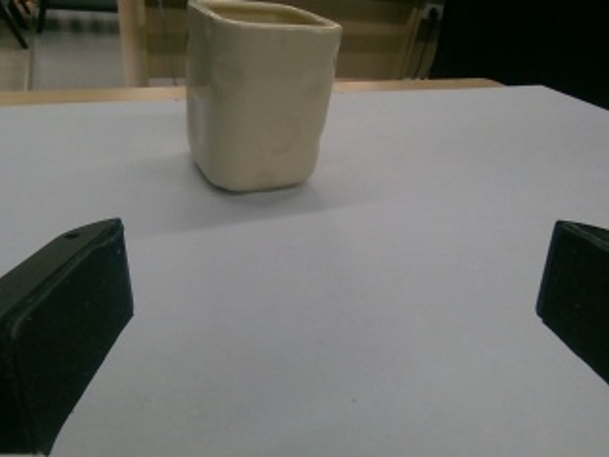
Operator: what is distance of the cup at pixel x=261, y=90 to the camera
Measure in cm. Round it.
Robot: 24cm or so.
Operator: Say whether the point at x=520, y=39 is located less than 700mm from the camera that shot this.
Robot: no
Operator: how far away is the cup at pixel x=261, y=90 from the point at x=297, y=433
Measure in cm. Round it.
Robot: Around 18cm.
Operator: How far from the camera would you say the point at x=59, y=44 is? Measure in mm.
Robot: 2861mm, roughly.
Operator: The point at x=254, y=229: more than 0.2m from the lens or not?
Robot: yes
